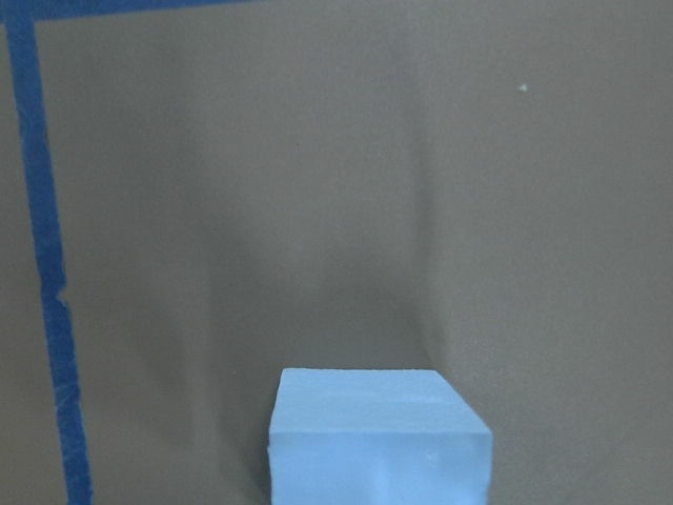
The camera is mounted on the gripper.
Q: I'd like to know which is nearer the camera: point (x=151, y=174) or point (x=451, y=447). Tell me briefly.
A: Of the two, point (x=151, y=174) and point (x=451, y=447), the one nearest the camera is point (x=451, y=447).
Q: Can you see whether point (x=116, y=447) or point (x=386, y=445) is farther from the camera? Tell me briefly.
A: Seen from the camera, of point (x=116, y=447) and point (x=386, y=445) the further one is point (x=116, y=447).
Q: I need the actual distance from point (x=151, y=174) to point (x=510, y=325), not the on-screen one. Tell me briefly.
A: The direct distance between point (x=151, y=174) and point (x=510, y=325) works out to 14.8 centimetres.
Q: Point (x=126, y=244) is less than 38 centimetres from camera, true?
A: yes
Q: Point (x=510, y=325): less than 8 centimetres from camera?
A: no
Q: what depth is point (x=66, y=417) at
Tell me briefly.
A: Point (x=66, y=417) has a depth from the camera of 18.3 centimetres.
